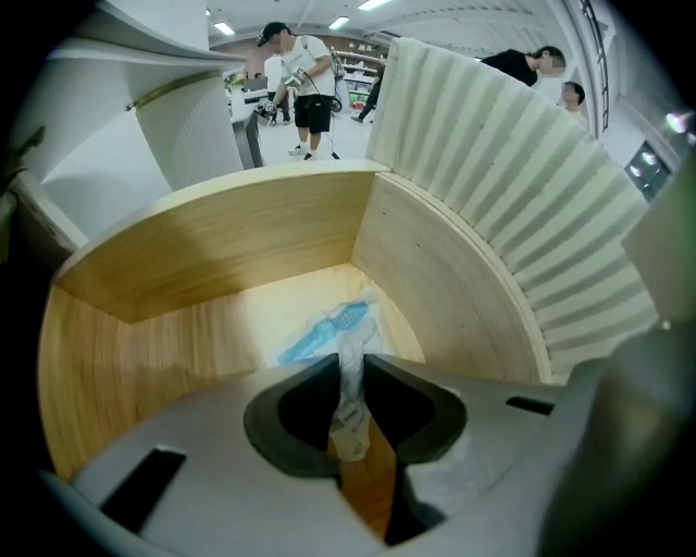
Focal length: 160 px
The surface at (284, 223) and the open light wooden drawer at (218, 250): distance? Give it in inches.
1.8 inches
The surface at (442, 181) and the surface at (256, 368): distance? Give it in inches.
6.9 inches
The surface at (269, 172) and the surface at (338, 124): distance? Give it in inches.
154.5 inches
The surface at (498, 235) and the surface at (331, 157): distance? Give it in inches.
90.3 inches
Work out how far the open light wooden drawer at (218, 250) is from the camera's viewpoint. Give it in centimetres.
8.7 centimetres
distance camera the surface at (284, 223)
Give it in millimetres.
94 millimetres
